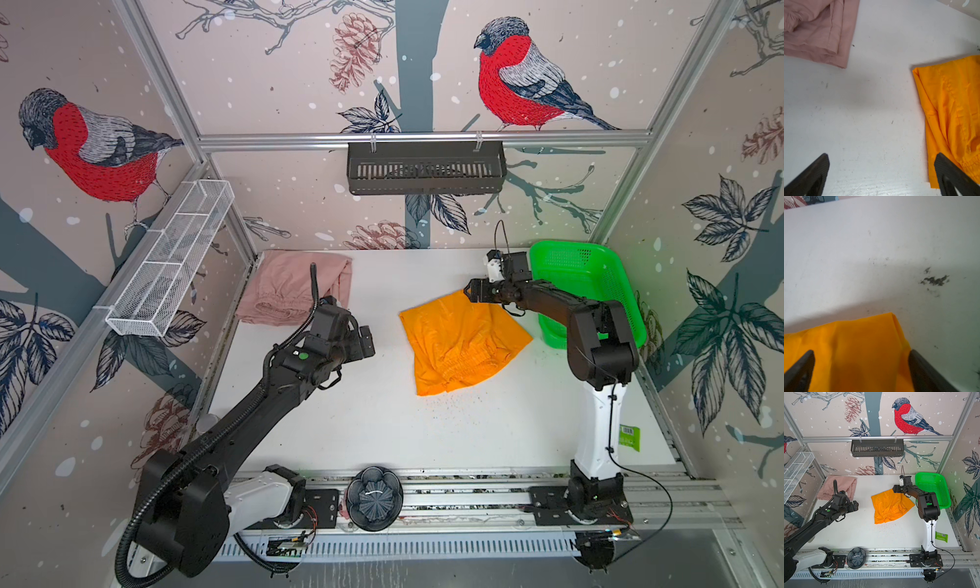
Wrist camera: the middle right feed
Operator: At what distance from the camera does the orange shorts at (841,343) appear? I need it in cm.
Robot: 10.5 centimetres.
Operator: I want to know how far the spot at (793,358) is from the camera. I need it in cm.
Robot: 10.7 centimetres.
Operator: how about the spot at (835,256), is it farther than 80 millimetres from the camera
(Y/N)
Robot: Y.
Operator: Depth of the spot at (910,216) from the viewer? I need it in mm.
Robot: 169 millimetres.
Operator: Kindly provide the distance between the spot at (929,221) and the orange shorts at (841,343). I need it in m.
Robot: 0.183 metres.
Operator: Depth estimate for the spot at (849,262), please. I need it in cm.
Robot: 16.5 centimetres.
